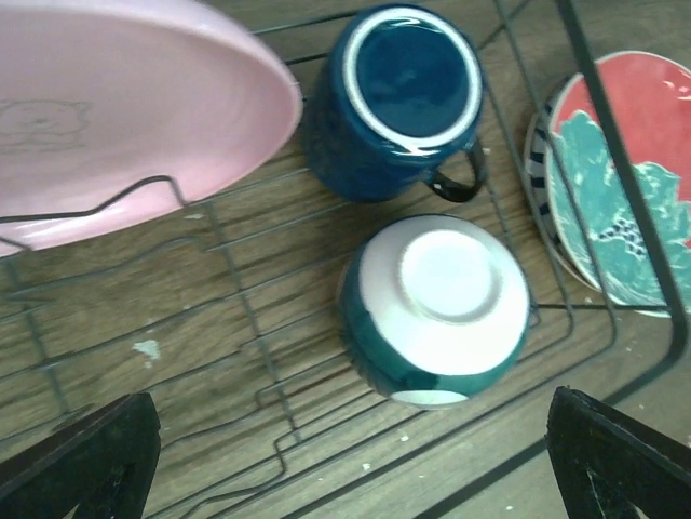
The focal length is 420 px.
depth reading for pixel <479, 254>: 0.224 metres
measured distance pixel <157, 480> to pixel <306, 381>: 0.106 metres
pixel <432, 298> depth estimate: 0.211 metres
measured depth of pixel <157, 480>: 0.253 metres
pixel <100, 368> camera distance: 0.250 metres
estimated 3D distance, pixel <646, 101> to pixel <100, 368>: 0.459 metres
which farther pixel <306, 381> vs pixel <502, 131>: pixel <502, 131>
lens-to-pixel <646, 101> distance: 0.354 metres
